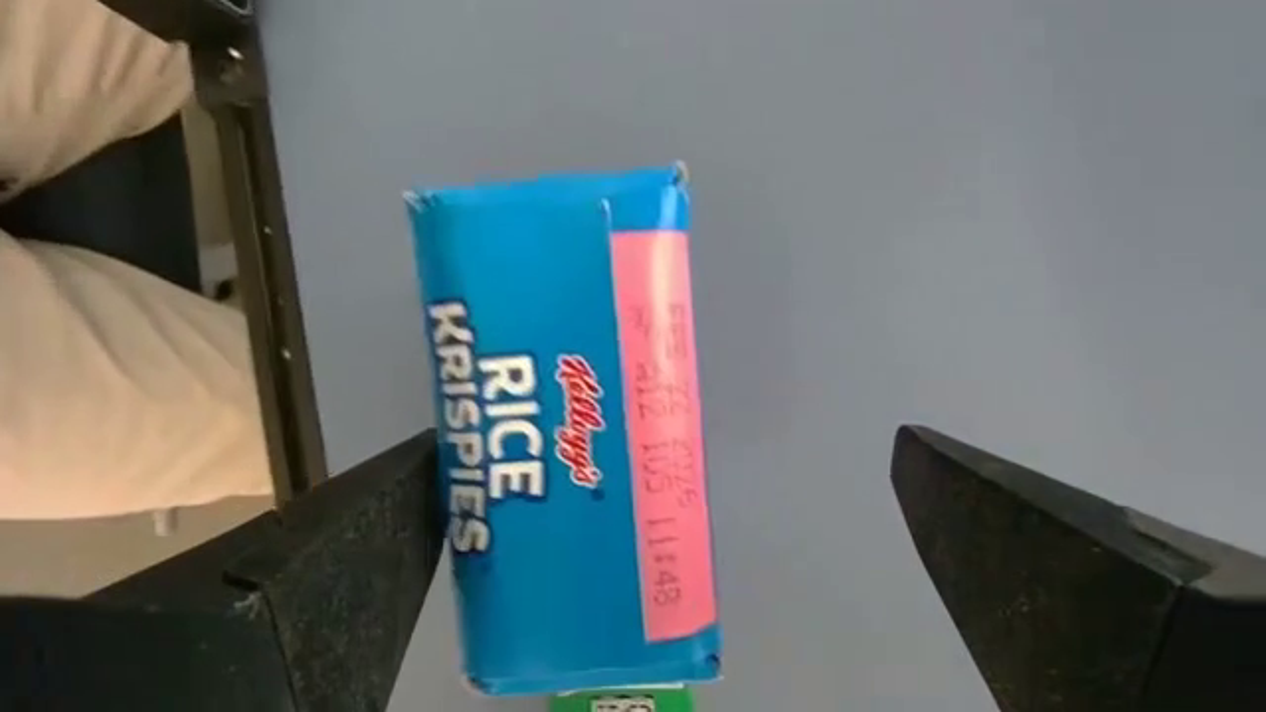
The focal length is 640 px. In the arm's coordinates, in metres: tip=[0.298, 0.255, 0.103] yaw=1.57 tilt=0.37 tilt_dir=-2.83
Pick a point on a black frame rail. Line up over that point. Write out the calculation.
Black frame rail: pixel (260, 297)
Going straight down, the gripper lands at: (688, 461)
Offset right in the picture ≈ -0.142 m
Offset up in the picture ≈ 0.035 m
Picture right, in the arm's axes = (cos(yaw), sin(yaw)) = (cos(1.57), sin(1.57)) = (0.001, 1.000)
Picture up, in the arm's axes = (-sin(yaw), cos(yaw)) = (-1.000, 0.001)
Move = offset right × picture right + offset up × picture up = -0.142 × (0.001, 1.000) + 0.035 × (-1.000, 0.001) = (-0.035, -0.142) m
Target = tip + move = (0.298, 0.255) + (-0.035, -0.142) = (0.263, 0.113) m
Length of the move = √((-0.035)² + (-0.142)²) = 0.146 m
Lined up before moving (within 0.02 m)? 0.146 ≥ 0.02, so no
